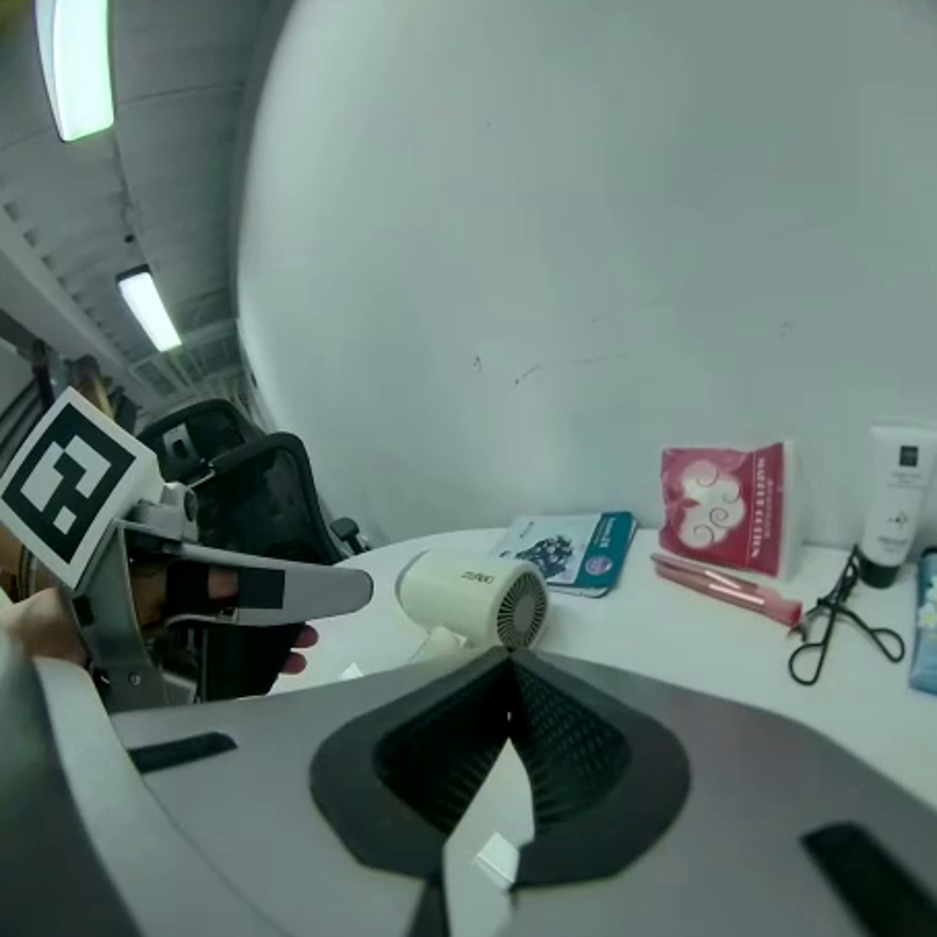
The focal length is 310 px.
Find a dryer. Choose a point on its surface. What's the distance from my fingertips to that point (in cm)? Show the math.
Where the fingertips would meet: at (488, 645), depth ≈ 10.7 cm
Dryer: at (463, 595), depth ≈ 20.3 cm
Ahead = object depth - fingertip depth = 20.3 - 10.7 = 9.6 cm
Right of the fingertips ≈ -2.3 cm
Down from the fingertips ≈ 1.2 cm
Total distance = √(ahead² + right² + down²) = √(9.6² + (-2.3)² + 1.2²) = 9.9 cm
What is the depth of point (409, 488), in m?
0.690
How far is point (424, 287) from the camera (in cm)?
37.1
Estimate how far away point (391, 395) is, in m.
0.563
